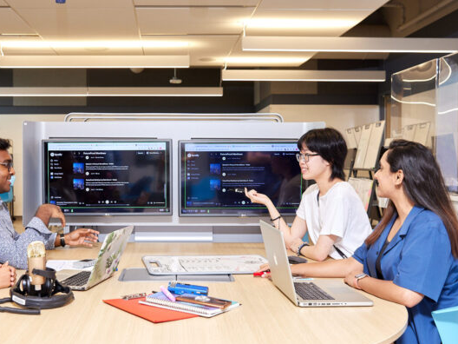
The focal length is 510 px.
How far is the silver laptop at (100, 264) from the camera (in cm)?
174.6
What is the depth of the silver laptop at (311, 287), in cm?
161.8
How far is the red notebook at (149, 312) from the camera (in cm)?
145.2
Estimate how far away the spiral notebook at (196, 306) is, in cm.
148.9
